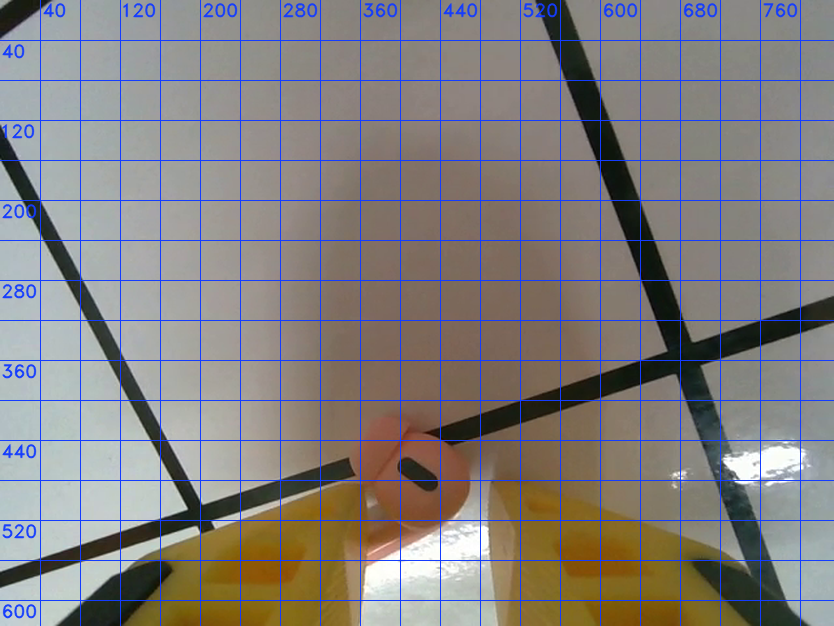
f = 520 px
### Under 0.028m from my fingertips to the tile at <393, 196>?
no

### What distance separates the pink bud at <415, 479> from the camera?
Depth: 0.088m.

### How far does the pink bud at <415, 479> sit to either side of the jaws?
0.002m left, approximately.

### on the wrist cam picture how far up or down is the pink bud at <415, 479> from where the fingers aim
I'd say 0.009m up.

